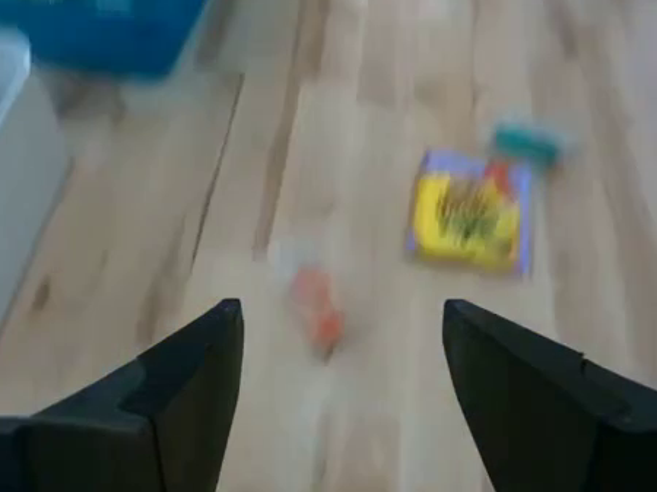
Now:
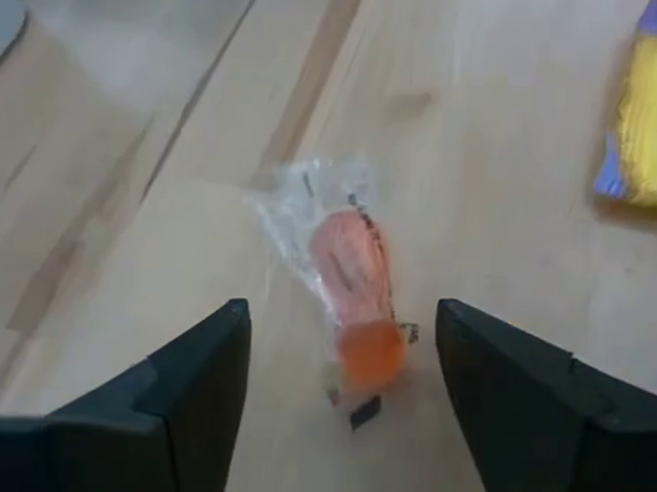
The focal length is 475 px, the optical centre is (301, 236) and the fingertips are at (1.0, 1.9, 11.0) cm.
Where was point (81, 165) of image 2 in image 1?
[147, 248]
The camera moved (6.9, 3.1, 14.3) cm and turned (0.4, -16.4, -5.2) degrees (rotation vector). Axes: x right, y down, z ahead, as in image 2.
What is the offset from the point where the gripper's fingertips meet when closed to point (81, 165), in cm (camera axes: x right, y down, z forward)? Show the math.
Match in image 1: (147, 248)
Lens distortion: small
Corrected for the turn = (147, 248) rotated by (-0.4, 16.4, 5.2) degrees = (287, 243)
Disparity in x = 287 − 81 = 206 px
Pixels from centre = 287 − 301 = -14 px
Depth = (focal length × move right − pixels from centre × move ahead) / disparity = (475 × 6.9 − (-14) × 14.3) / 206 = (3277.5 − (-200.2)) / 206 = 3477.7 / 206 = 16.9 cm
Right of the camera = (x − centre x) × depth / focal length = (81 − 301) × 16.9 / 475 = -7.8 cm
Down from the camera = (y − centre y) × depth / focal length = (165 − 236) × 16.9 / 475 = -2.5 cm
Offset = (right, down, depth) − fingertips = (-7.8, -2.5, 16.9) − (1.0, 1.9, 11.0) = (-8.8, -4.4, 5.9) cm
Between the fingers? no
